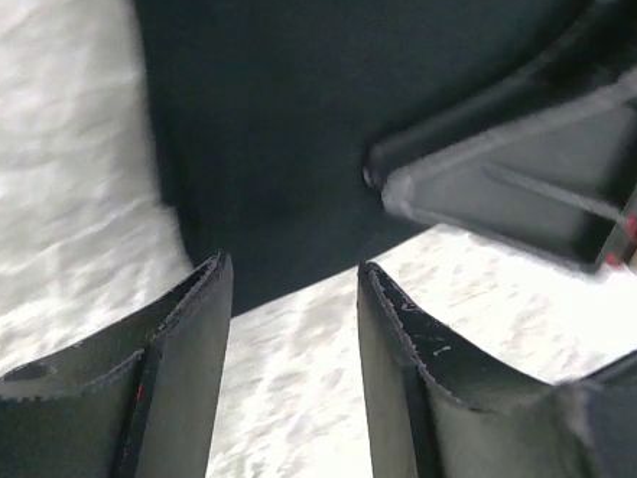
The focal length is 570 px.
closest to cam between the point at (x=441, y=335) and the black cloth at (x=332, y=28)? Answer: The point at (x=441, y=335).
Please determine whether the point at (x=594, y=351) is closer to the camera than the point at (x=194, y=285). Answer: No.
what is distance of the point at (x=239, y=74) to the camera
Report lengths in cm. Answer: 18.1 centimeters.
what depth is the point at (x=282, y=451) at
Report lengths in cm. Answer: 27.7 centimeters.
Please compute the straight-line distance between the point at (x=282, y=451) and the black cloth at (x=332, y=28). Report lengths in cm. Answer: 19.6 centimeters.
